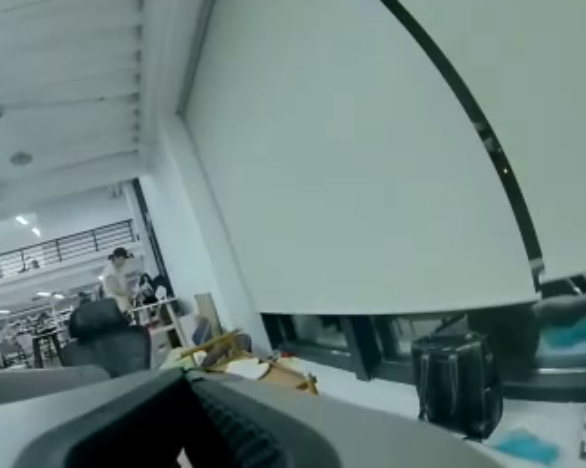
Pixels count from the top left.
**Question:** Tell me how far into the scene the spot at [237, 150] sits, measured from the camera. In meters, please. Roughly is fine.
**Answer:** about 1.58 meters

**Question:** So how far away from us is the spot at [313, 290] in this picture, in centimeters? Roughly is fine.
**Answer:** about 138 centimeters

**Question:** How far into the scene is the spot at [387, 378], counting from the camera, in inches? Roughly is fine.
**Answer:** about 48 inches

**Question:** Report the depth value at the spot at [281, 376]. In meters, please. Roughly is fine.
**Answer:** about 0.96 meters

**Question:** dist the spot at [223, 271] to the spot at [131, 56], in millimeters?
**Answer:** about 1798 millimeters

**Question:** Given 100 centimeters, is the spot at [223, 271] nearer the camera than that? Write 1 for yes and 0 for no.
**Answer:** 0

